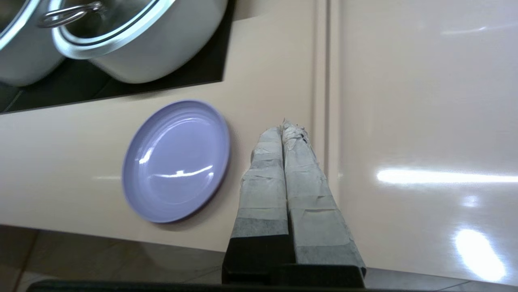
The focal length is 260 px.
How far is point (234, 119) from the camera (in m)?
0.401
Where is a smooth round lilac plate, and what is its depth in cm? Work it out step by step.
Pixel: (179, 150)
Edge pixels: (138, 214), (214, 108)
Size in the image = √((214 − 138)² + (214 − 108)²) = 130 px
Actual size ≈ 19.3 cm
Depth = focal length × actual size ÷ size in the image = 260 × 19.3 ÷ 130 = 38.6 cm
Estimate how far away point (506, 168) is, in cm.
26.2
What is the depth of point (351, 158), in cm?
32.0
